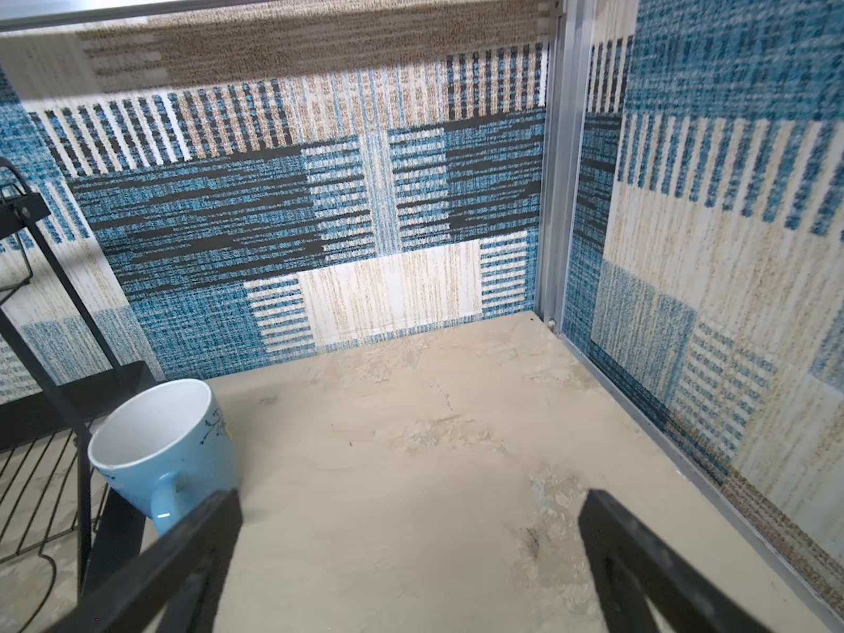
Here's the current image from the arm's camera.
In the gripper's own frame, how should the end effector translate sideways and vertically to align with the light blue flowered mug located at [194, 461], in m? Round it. 0.16 m to the left, then 0.12 m down
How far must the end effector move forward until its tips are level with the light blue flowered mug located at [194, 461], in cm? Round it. about 12 cm
